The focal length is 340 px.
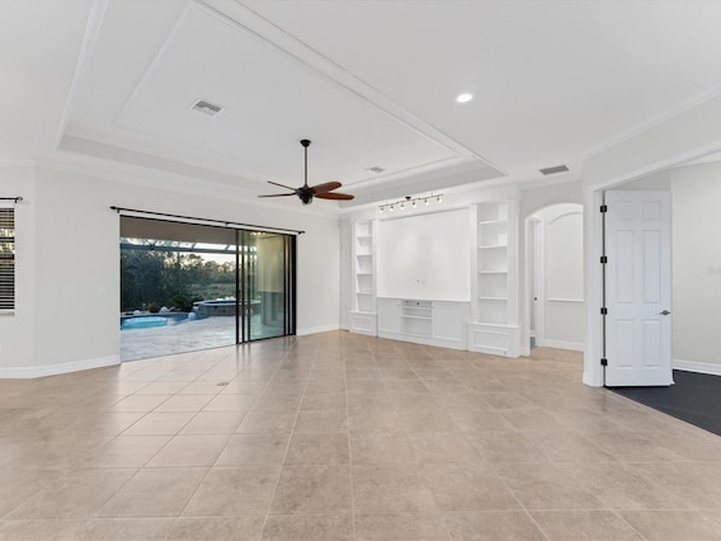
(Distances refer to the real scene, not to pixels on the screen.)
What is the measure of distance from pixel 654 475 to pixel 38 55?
5.12 metres

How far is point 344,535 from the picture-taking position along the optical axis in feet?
5.87

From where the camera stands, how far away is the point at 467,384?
4.37m

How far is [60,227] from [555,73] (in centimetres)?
602

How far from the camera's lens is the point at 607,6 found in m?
2.07

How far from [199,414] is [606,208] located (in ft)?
17.1

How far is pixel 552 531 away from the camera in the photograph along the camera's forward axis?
186 centimetres

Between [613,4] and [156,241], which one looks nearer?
[613,4]

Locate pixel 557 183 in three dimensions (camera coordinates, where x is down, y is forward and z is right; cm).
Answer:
(-141, 571, 318)

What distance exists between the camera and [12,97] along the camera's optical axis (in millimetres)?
2864

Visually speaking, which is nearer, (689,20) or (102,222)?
(689,20)

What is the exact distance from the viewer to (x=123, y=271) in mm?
9684

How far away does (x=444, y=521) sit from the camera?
1914 millimetres

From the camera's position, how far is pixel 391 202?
7139mm

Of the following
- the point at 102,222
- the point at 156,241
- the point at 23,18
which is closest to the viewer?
the point at 23,18

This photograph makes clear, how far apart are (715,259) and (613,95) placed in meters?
3.64

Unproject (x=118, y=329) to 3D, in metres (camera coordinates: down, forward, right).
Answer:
(0.90, 5.13, -3.71)

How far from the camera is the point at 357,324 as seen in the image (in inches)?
321

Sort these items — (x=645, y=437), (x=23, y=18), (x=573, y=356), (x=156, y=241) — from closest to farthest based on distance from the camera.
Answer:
1. (x=23, y=18)
2. (x=645, y=437)
3. (x=573, y=356)
4. (x=156, y=241)

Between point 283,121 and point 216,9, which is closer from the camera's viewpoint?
point 216,9

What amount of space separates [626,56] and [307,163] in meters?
3.97

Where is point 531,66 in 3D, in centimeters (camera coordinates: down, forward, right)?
(-155, 267, 129)

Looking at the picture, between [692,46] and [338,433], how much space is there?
3.85 m
